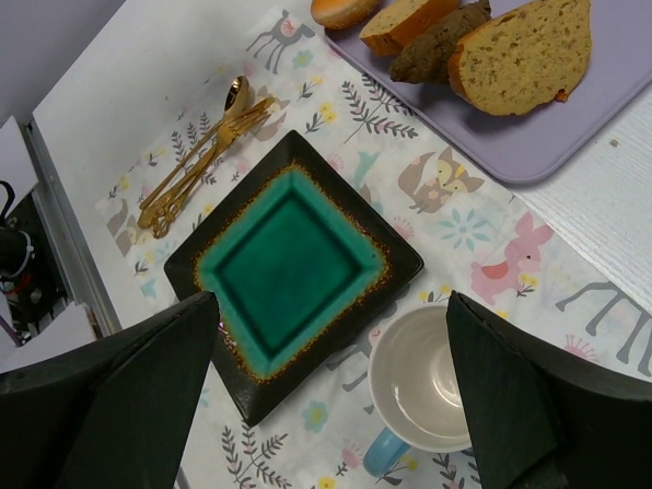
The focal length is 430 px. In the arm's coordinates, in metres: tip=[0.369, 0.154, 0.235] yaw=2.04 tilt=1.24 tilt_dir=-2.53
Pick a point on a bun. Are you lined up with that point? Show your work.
Bun: pixel (347, 3)
Going straight down, the gripper lands at: (427, 346)
Gap right in the picture ≈ -0.069 m
Gap up in the picture ≈ 0.344 m
Picture right, in the arm's axes = (cos(yaw), sin(yaw)) = (cos(2.04), sin(2.04)) = (-0.452, 0.892)
Picture up, in the arm's axes = (-sin(yaw), cos(yaw)) = (-0.892, -0.452)
Move = gap right × picture right + gap up × picture up = -0.069 × (-0.452, 0.892) + 0.344 × (-0.892, -0.452) = (-0.276, -0.217) m
Goal = tip + move = (0.369, 0.154) + (-0.276, -0.217) = (0.093, -0.063) m
Length of the move = √((-0.276)² + (-0.217)²) = 0.351 m
Lined up (within 0.02 m)? 0.351 ≥ 0.02, so no
